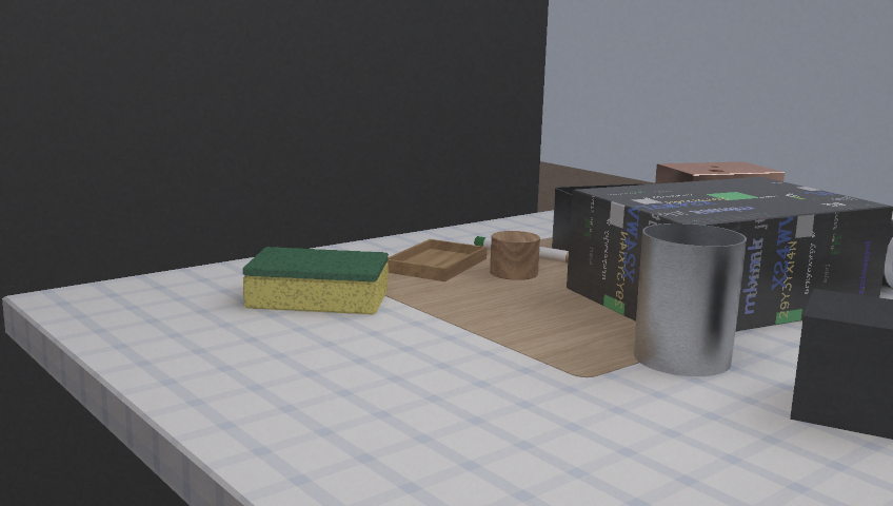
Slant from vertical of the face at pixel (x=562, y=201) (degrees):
0
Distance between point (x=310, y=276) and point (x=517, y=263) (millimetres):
178
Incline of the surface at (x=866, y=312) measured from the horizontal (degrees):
0
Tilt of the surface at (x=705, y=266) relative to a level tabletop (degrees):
90
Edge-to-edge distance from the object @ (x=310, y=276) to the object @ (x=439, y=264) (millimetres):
44
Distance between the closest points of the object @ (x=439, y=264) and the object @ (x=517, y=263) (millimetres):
18
